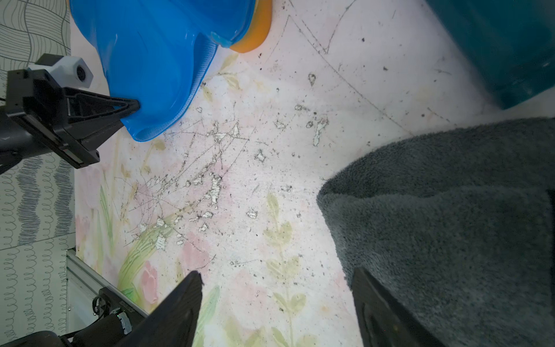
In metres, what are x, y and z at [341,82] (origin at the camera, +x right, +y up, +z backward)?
(0.060, 0.074, -0.174)

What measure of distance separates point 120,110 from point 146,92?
0.041 m

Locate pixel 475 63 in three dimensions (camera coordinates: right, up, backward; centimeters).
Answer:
(12.9, 6.5, -12.5)

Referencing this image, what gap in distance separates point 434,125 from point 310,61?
115 mm

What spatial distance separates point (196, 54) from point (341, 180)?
212 mm

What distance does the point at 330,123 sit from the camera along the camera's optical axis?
17.9cm

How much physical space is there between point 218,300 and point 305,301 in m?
0.122

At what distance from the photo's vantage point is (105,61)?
0.300m

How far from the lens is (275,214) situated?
209 mm

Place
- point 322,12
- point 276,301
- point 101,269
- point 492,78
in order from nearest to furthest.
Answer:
point 492,78 → point 322,12 → point 276,301 → point 101,269

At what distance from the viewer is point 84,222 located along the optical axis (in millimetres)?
444

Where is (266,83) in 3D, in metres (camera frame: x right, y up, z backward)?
(-0.009, 0.089, -0.209)

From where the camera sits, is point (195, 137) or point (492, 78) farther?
point (195, 137)

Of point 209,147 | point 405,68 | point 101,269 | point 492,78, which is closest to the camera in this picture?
point 492,78

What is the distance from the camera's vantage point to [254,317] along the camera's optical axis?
22.5cm

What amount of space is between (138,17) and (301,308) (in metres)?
0.386

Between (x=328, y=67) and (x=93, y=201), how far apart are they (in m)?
0.523

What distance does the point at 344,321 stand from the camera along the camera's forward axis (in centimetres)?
17.9

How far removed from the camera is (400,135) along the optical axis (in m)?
0.154

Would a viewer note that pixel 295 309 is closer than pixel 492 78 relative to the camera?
No

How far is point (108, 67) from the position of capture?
29.9 cm

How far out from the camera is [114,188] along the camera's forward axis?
37.1cm
